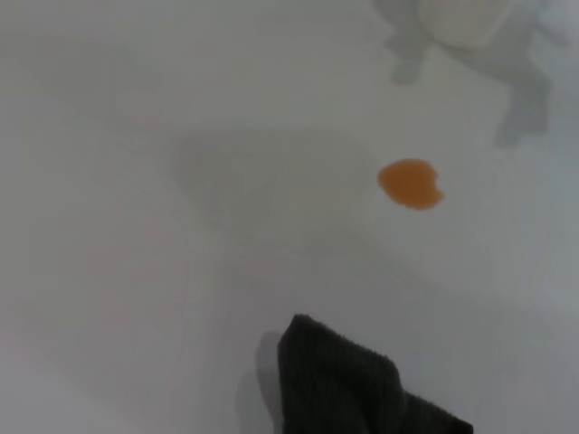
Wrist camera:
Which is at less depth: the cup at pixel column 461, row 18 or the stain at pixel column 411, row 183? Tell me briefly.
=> That's the stain.
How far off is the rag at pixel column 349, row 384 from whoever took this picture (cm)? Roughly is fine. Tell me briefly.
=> About 19 cm from the camera.
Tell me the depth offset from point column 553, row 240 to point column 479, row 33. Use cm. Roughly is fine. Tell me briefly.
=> About 6 cm.
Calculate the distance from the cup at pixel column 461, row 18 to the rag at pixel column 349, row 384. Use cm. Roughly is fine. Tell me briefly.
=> Looks like 24 cm.
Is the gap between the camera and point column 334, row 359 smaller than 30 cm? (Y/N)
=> Y
